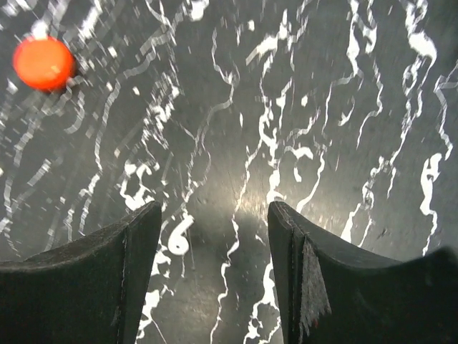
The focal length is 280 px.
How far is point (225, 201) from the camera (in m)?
0.242
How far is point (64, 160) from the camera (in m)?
0.255
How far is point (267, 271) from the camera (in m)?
0.230
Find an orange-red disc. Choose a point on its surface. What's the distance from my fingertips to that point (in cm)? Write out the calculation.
Where the fingertips would meet: at (214, 206), depth ~ 14.9 cm
Orange-red disc: at (44, 62), depth ~ 25.0 cm
Ahead = object depth - fingertip depth = 25.0 - 14.9 = 10.1 cm
Right of the fingertips ~ -15.9 cm
Down from the fingertips ~ -11.7 cm
Total distance = sqrt(ahead**2 + right**2 + down**2) = sqrt(10.1**2 + (-15.9)**2 + (-11.7)**2) = 22.2 cm
